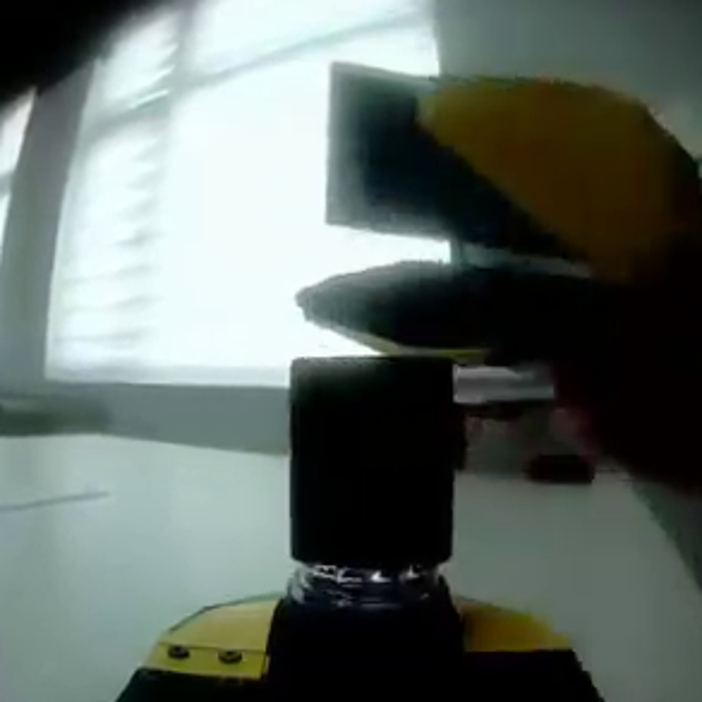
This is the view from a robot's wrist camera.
Grasp planning: width of the black round cap?
3.1 cm
Quick one: depth of the black round cap?
9.3 cm
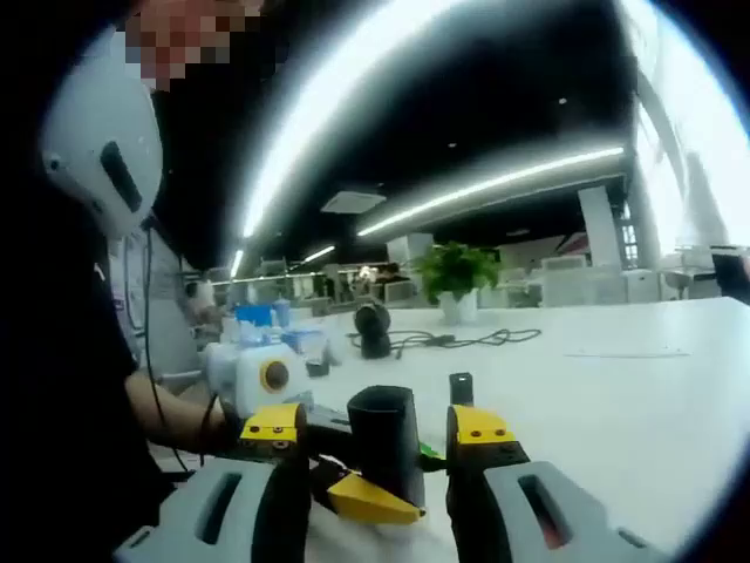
Grasp planning: width of the potted plant?
23.2 cm
Quick one: depth of the potted plant?
84.1 cm
